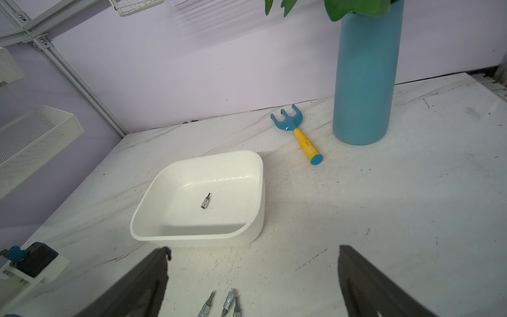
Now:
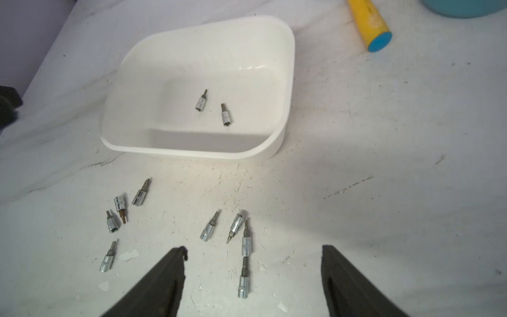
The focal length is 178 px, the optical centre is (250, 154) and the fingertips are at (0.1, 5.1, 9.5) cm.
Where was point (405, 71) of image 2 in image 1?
[336, 175]
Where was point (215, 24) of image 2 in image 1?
[217, 155]
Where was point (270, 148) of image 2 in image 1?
[250, 229]
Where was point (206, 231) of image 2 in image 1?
[202, 312]
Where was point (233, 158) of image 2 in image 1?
[224, 237]
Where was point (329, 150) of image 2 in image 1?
[296, 231]
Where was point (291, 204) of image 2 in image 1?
[272, 279]
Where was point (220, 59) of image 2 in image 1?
[220, 173]
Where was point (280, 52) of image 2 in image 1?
[257, 168]
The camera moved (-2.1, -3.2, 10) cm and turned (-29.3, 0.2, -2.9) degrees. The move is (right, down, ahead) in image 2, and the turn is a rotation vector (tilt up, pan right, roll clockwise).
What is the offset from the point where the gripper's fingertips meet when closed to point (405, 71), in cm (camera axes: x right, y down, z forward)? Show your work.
Match in image 1: (336, 175)
Lens distortion: small
Corrected for the turn = (336, 175) rotated by (29.3, -0.2, 2.9) degrees = (342, 85)
Disparity in x = 342 - 405 = -63 px
Pixels from centre = 342 - 250 = 92 px
Depth = (focal length * move right - pixels from centre * move ahead) / disparity = (178 * (-2.1) - 92 * 10) / (-63) = (-373.8 - 920) / (-63) = -1293.8 / (-63) = 20.5 cm
Right of the camera: about 18.0 cm
Down from the camera: about -9.0 cm
From the fingertips = (right, down, depth) - fingertips = (18.0, -9.0, 20.5) - (0.1, 5.1, 9.5) = (17.9, -14.1, 11.0) cm
Would the fingertips close on that exact spot? no
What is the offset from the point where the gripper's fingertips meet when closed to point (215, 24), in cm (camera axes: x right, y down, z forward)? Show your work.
Match in image 1: (217, 155)
Lens distortion: small, but non-square pixels can throw off triangulation
Depth by eye: about 22.7 cm
Right of the camera: about -4.5 cm
Down from the camera: about -15.6 cm
From the fingertips = (right, down, depth) - fingertips = (-4.5, -15.6, 22.7) - (0.1, 5.1, 9.5) = (-4.6, -20.7, 13.2) cm
Would the fingertips close on that exact spot? no
